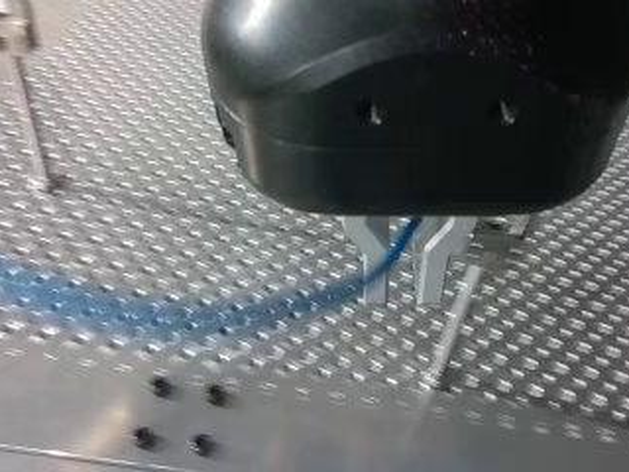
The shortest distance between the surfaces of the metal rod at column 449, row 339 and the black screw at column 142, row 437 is 157 mm.
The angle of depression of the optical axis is 42 degrees.
